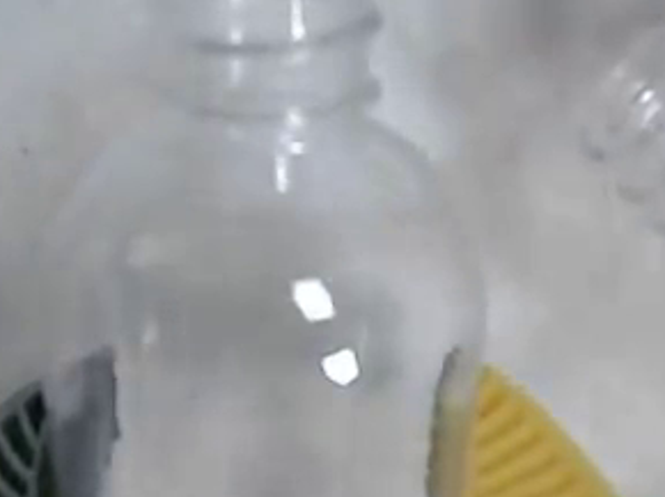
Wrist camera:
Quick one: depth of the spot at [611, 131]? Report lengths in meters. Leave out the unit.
0.123
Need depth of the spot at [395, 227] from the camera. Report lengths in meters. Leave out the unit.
0.135
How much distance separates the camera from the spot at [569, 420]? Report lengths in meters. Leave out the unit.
0.136
